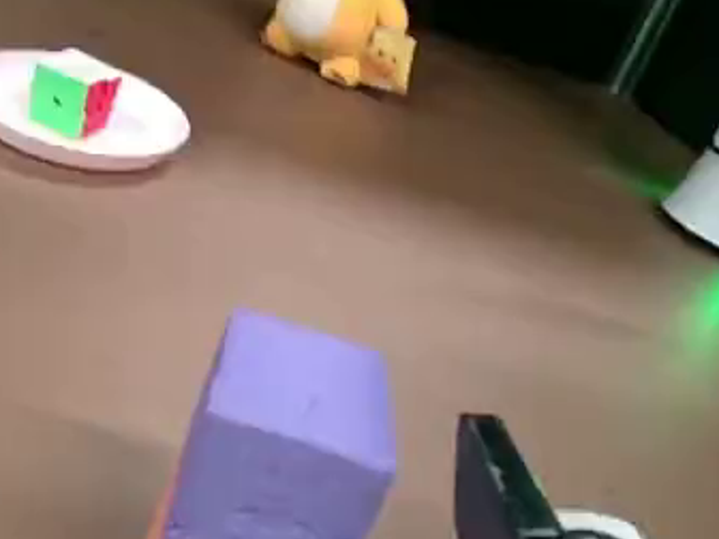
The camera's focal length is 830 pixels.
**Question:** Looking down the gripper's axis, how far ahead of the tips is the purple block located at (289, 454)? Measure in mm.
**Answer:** 83 mm

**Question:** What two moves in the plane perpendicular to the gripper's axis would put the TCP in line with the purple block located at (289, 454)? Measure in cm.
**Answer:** Right: 1.5 cm, down: 4.8 cm

